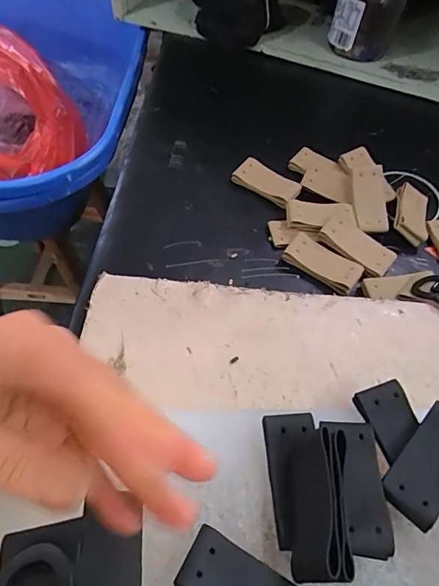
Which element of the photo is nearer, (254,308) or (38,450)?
(38,450)

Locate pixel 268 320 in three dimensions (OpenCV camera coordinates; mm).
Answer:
(35, 19, 301)

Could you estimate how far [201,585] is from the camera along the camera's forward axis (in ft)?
0.59

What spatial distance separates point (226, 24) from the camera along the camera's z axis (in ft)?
1.77

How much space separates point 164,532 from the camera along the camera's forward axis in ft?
0.67

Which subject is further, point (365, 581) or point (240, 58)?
point (240, 58)

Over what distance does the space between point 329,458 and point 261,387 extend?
82 mm

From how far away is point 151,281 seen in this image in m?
0.31

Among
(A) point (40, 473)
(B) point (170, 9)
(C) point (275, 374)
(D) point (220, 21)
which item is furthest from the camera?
(B) point (170, 9)

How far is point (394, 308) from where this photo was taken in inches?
12.61

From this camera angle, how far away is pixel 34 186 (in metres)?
0.44

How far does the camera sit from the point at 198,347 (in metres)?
0.28

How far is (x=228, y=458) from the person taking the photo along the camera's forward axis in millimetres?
224

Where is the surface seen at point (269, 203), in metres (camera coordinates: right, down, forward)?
(0.048, -0.086, 0.406)

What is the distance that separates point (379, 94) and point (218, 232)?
0.35 metres

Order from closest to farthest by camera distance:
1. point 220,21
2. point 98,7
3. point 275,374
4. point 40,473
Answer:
point 40,473 < point 275,374 < point 220,21 < point 98,7

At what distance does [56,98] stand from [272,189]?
0.36 metres

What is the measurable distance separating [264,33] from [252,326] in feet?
1.51

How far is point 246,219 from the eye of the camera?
1.287ft

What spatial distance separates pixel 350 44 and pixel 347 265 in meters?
0.39

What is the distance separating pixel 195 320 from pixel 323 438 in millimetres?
125

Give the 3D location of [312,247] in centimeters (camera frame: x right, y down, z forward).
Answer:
(8.0, -4.0, 36.8)

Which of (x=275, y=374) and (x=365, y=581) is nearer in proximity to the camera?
(x=365, y=581)
